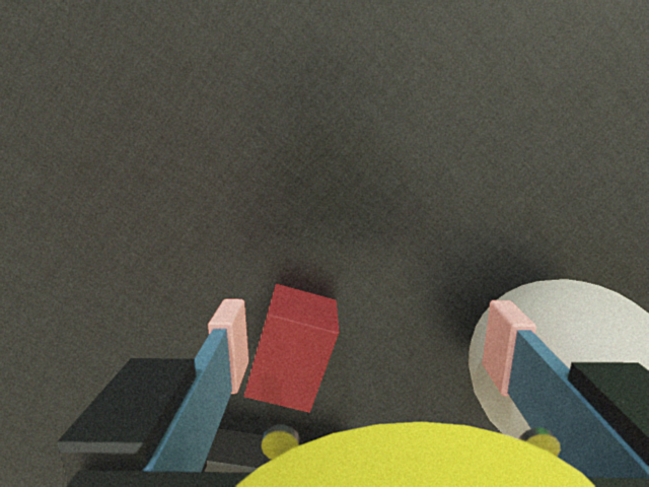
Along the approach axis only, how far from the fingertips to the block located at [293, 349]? The fingertips would draw even with the block located at [293, 349] after a forward move of 2.0 cm.
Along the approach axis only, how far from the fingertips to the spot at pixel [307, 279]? The fingertips would draw even with the spot at pixel [307, 279] after a forward move of 4.8 cm.
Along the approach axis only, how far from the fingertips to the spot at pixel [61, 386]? The fingertips would draw even with the spot at pixel [61, 386] after a forward move of 4.5 cm.
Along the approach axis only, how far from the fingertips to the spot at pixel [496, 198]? The fingertips would draw even with the spot at pixel [496, 198] after a forward move of 4.9 cm.
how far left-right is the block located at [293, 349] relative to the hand The off-center distance of the block located at [293, 349] from the gripper centerline is 2.5 cm left.
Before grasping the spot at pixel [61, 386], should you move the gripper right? Nope
